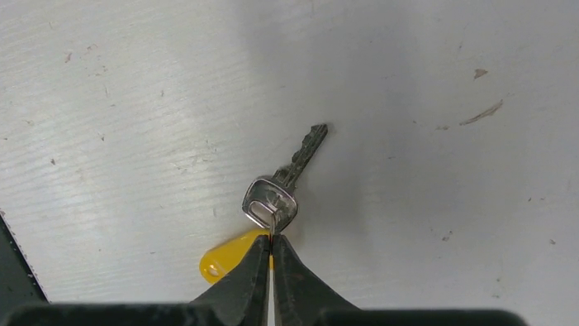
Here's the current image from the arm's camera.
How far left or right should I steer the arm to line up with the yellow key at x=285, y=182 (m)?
0.006 meters to the right.

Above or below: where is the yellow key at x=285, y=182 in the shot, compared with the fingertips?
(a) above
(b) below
(a) above

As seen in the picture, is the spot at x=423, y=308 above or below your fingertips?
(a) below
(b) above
(a) below

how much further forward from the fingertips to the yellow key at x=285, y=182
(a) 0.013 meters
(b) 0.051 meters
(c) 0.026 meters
(c) 0.026 meters

